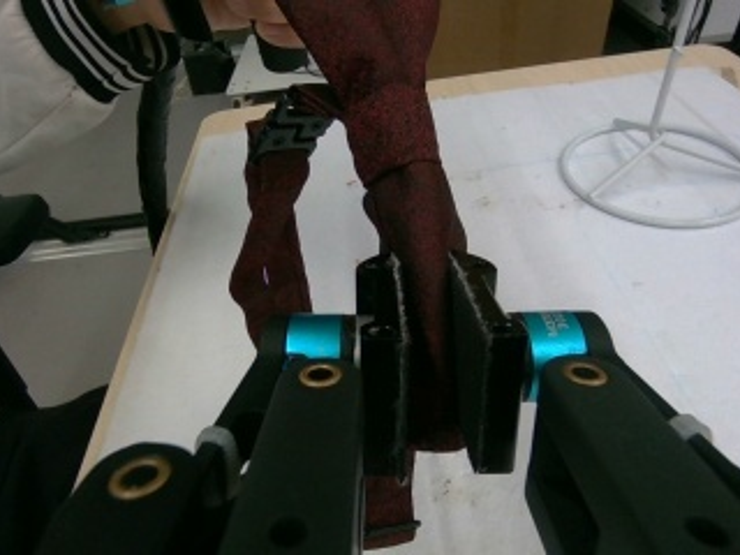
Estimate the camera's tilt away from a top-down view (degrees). 46 deg
